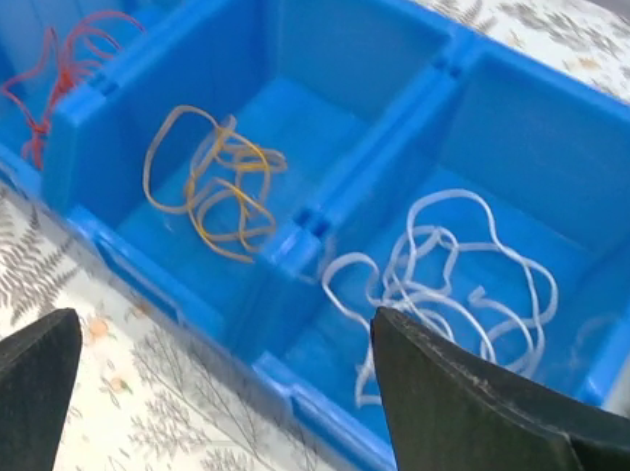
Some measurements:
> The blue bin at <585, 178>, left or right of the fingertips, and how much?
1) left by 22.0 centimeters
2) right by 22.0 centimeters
2
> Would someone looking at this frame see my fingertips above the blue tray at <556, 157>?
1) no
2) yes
1
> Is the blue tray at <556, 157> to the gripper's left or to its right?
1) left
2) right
2
